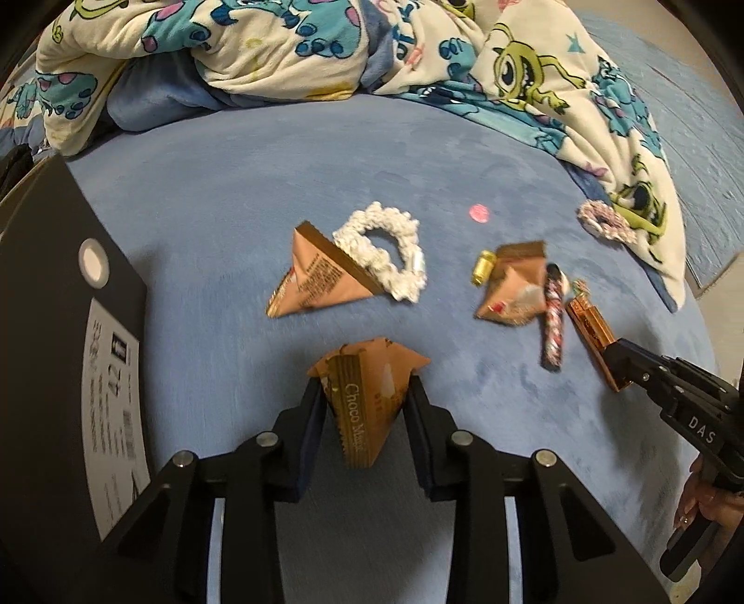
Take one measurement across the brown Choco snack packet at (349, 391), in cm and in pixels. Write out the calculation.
Actual span ~ 3.9 cm
Opposite edges: (310, 369), (396, 417)
Apparent span = sqrt((396 - 310)**2 + (417 - 369)**2) = 98 px
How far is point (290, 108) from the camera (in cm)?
30.8
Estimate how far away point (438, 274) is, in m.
0.182
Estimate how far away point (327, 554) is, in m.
0.098
